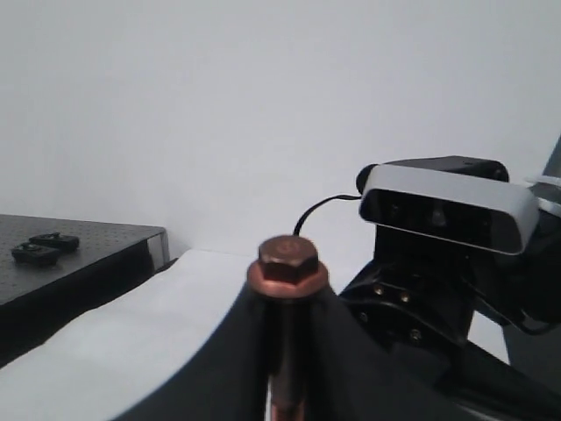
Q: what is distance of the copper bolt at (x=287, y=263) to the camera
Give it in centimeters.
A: It's 9.3 cm away.
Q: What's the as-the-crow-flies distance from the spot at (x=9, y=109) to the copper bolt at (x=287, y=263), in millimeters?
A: Roughly 1131 mm.
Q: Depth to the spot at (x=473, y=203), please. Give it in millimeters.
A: Somewhere near 179 mm.
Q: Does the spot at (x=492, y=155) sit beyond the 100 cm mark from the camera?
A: No
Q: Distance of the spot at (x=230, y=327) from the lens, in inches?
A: Maybe 3.5 in.
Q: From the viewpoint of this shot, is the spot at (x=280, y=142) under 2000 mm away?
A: Yes
